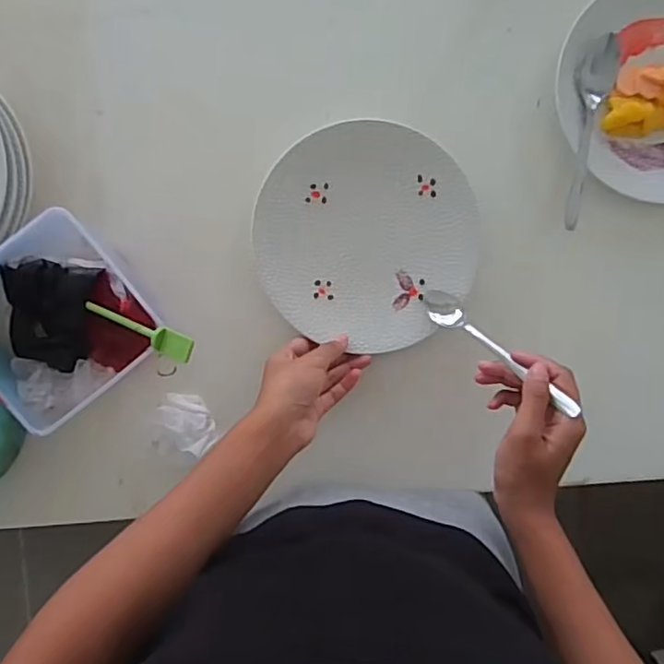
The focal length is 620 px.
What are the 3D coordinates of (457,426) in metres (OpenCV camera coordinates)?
(0.120, 0.090, 0.589)

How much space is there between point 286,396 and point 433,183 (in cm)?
24.5

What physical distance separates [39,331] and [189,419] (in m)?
0.147

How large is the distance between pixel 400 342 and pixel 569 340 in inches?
6.60

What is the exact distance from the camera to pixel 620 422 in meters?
0.619

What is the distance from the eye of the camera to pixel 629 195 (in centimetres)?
57.6

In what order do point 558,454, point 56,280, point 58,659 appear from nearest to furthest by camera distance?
1. point 58,659
2. point 558,454
3. point 56,280

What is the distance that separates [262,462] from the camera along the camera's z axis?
17.68 inches

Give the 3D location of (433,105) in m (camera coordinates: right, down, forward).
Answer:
(0.096, -0.214, 0.582)

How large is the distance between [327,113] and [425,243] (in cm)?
15.8

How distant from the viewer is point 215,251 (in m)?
0.598

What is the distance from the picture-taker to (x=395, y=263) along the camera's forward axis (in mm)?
576

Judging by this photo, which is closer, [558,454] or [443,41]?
[558,454]

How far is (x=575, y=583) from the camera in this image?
1.400 feet

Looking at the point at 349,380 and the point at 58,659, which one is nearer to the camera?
the point at 58,659

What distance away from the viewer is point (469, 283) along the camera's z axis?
572mm

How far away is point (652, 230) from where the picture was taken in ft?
1.940

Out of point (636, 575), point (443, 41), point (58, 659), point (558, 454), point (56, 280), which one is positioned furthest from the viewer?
point (636, 575)

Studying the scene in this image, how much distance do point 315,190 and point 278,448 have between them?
0.792ft

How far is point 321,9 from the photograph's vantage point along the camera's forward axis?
57.2 cm

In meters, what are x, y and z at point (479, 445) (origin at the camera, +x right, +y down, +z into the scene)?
(0.138, 0.107, 0.579)

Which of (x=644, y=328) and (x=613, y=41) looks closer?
(x=613, y=41)

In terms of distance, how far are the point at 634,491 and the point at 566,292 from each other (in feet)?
3.670
